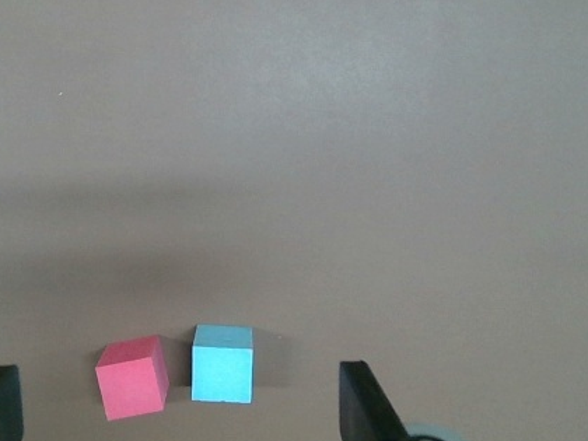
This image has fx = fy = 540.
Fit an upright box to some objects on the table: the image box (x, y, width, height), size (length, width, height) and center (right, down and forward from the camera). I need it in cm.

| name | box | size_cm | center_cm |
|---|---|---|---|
| pink cube | [95, 336, 74, 85] | [6.9, 6.9, 5.7] | [-16.7, 16.2, 57.9] |

